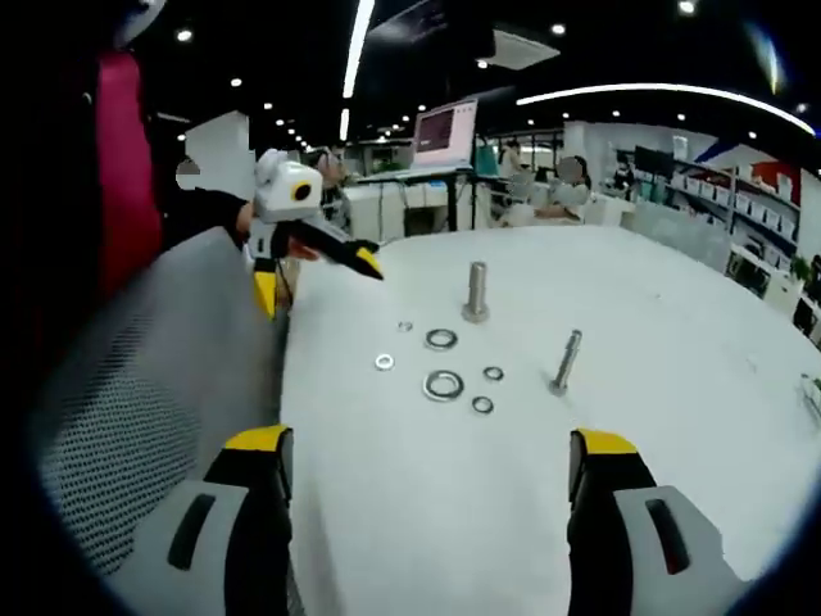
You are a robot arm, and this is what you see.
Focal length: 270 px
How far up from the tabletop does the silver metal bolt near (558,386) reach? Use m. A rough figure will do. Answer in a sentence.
I'd say 0.08m.

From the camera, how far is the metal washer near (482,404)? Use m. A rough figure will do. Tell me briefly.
Somewhere near 0.22m.

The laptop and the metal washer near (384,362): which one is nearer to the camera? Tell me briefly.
The metal washer, by the look of it.

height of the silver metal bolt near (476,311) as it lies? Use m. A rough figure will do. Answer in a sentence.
Its top is 0.07m up.

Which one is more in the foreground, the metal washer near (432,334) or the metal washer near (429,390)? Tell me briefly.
The metal washer near (429,390), by the look of it.

